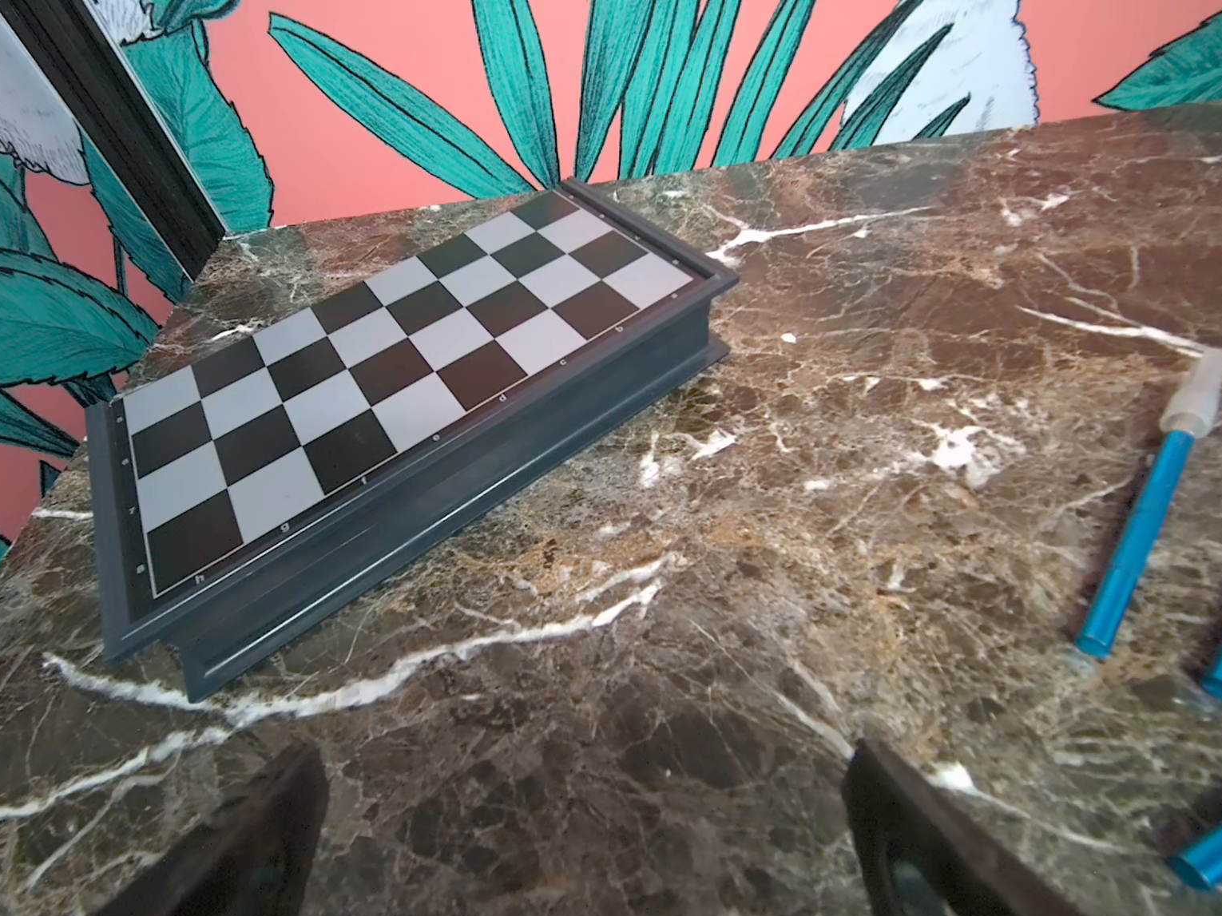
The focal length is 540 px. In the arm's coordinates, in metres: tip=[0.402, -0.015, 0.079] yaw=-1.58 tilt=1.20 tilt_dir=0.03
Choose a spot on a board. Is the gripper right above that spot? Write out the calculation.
Board: at (392, 398)
Going straight down, the gripper lands at: (612, 841)
Gap right in the image ≈ -0.075 m
Gap up in the image ≈ 0.130 m
Image right, in the arm's axes = (cos(yaw), sin(yaw)) = (cos(-1.58), sin(-1.58)) = (-0.009, -1.000)
Image up, in the arm's axes = (-sin(yaw), cos(yaw)) = (1.000, -0.009)
Move = gap right × image right + gap up × image up = -0.075 × (-0.009, -1.000) + 0.130 × (1.000, -0.009) = (0.131, 0.074) m
Target = tip + move = (0.402, -0.015) + (0.131, 0.074) = (0.533, 0.059) m
Distance to move = √(0.131² + 0.074²) = 0.150 m
Lined up (within 0.02 m)? 0.150 ≥ 0.02, so no
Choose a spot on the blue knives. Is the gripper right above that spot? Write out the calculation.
Blue knives: at (1139, 531)
Going straight down, the gripper lands at: (612, 841)
Gap right in the image ≈ 0.172 m
Gap up in the image ≈ 0.072 m
Image right, in the arm's axes = (cos(yaw), sin(yaw)) = (cos(-1.58), sin(-1.58)) = (-0.009, -1.000)
Image up, in the arm's axes = (-sin(yaw), cos(yaw)) = (1.000, -0.009)
Move = gap right × image right + gap up × image up = 0.172 × (-0.009, -1.000) + 0.072 × (1.000, -0.009) = (0.070, -0.173) m
Target = tip + move = (0.402, -0.015) + (0.070, -0.173) = (0.472, -0.188) m
Distance to move = √(0.070² + (-0.173)²) = 0.187 m
Lined up (within 0.02 m)? 0.187 ≥ 0.02, so no
